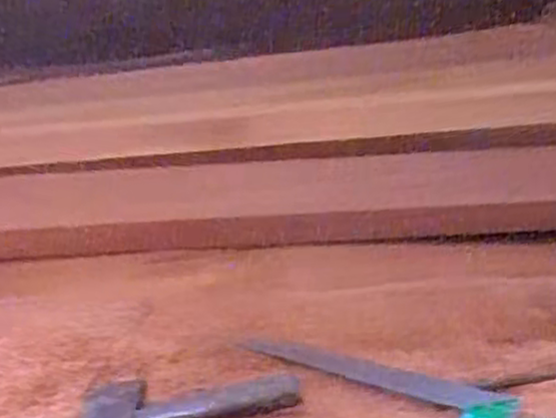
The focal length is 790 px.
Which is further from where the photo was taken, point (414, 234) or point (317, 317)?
point (414, 234)

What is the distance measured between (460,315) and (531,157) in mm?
243

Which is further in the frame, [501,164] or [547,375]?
[501,164]

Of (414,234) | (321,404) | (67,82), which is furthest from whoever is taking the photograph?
(67,82)

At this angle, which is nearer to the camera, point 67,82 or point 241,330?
point 241,330

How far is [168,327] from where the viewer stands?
86.2cm

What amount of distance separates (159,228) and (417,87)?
0.38 metres

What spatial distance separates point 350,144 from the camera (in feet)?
3.37

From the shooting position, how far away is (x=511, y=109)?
1.04m

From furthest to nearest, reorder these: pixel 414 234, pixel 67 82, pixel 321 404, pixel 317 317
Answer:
1. pixel 67 82
2. pixel 414 234
3. pixel 317 317
4. pixel 321 404

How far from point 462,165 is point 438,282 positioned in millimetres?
161

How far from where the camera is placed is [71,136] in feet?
3.49

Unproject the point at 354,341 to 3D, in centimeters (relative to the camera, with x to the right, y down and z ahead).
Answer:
(8.1, 14.1, 83.3)

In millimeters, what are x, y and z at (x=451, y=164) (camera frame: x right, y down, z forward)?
(212, -53, 971)

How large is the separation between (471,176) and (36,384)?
564 mm

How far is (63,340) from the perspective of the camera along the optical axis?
0.87 meters

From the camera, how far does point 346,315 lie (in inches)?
33.86

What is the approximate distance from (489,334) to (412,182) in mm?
210

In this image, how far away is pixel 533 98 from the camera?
1.03m

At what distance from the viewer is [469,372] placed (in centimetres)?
78.9

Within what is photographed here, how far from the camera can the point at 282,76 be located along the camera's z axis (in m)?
1.07

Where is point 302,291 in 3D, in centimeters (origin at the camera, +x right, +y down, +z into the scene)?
(2.7, 9.5, 89.9)

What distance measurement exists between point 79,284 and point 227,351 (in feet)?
0.79
